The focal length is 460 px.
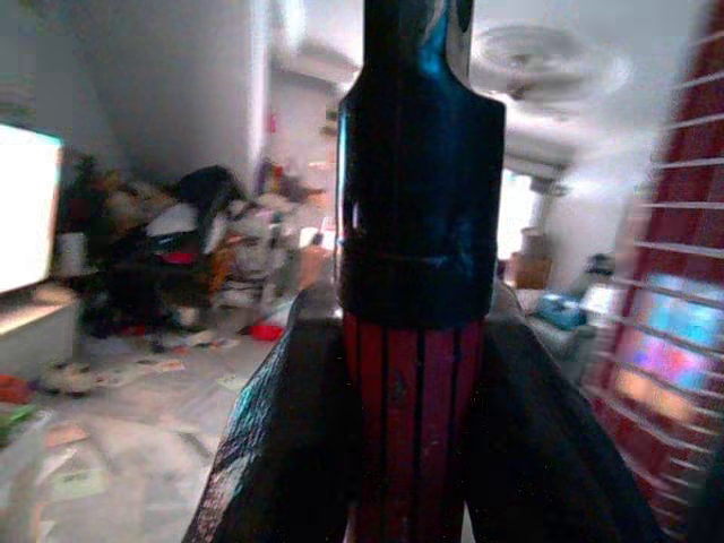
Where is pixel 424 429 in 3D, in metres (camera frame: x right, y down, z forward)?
(0.008, 0.022, 0.064)

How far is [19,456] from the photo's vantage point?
907 millimetres

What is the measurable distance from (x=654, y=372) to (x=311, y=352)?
0.581 meters

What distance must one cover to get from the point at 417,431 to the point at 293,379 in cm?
1.9

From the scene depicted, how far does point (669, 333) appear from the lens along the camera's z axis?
1.714ft

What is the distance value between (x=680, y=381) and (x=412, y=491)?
1.777ft

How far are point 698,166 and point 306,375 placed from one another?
641 mm

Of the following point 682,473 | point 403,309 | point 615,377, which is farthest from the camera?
point 615,377

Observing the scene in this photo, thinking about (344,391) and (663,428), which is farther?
(663,428)

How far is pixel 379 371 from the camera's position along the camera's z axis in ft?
0.206

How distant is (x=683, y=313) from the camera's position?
51.1 centimetres

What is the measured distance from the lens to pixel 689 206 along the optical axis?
1.778ft

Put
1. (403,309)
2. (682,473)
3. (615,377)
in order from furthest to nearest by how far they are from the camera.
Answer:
(615,377) > (682,473) > (403,309)

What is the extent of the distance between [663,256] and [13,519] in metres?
1.295

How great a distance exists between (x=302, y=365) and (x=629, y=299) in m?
0.640

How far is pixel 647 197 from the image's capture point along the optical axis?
0.610m

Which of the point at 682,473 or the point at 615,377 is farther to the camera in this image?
the point at 615,377

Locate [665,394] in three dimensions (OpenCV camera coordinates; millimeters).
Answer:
(328, 139, 503)

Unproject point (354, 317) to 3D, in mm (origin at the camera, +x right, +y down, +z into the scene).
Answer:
(-2, 7, 64)

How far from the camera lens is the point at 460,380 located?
0.206 ft

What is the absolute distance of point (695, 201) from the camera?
0.536 m

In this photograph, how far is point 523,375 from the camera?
0.060 m

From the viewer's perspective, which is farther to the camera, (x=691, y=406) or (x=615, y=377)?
(x=615, y=377)
